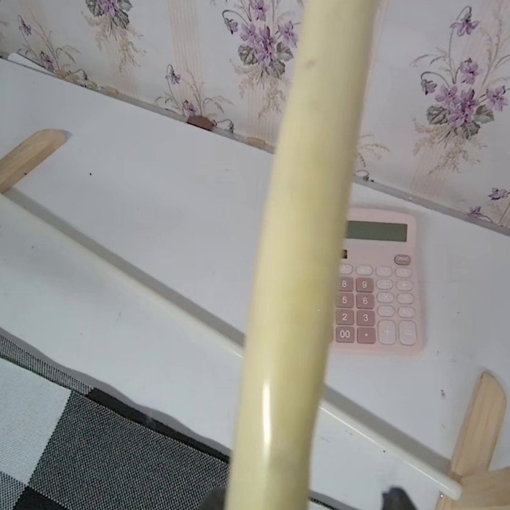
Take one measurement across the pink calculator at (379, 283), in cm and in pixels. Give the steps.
True size ~ 14.8 cm
Edges: (377, 354), (382, 210)
Apparent size = sqrt((382 - 377)**2 + (354 - 210)**2) = 144 px
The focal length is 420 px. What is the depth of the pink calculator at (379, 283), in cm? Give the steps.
Depth = focal length * true size / apparent size = 420 * 14.8 / 144 = 43.2 cm
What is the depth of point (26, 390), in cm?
38.2
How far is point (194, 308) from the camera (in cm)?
44.2
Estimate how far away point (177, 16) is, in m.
0.502
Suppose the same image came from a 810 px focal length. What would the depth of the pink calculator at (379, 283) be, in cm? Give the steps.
Depth = focal length * true size / apparent size = 810 * 14.8 / 144 = 83.2 cm
